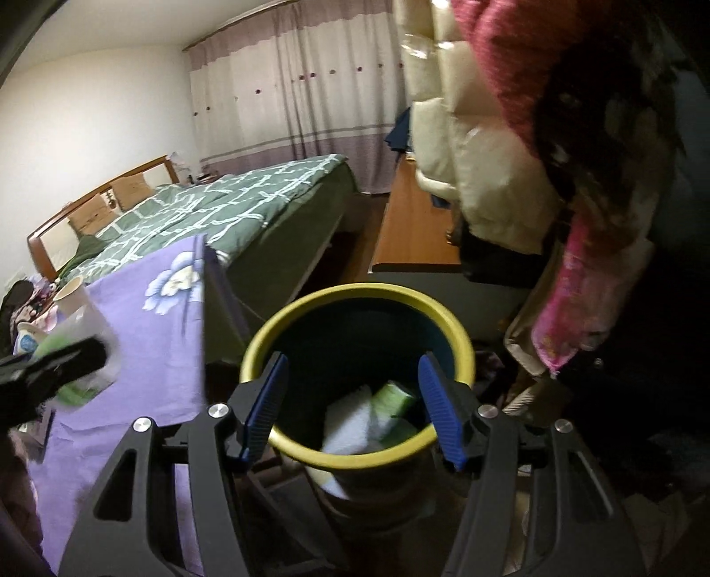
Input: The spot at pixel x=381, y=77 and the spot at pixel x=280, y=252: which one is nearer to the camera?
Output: spot at pixel x=280, y=252
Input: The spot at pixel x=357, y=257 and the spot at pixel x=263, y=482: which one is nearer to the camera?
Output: spot at pixel x=263, y=482
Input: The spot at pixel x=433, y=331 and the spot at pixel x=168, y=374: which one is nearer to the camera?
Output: spot at pixel x=168, y=374
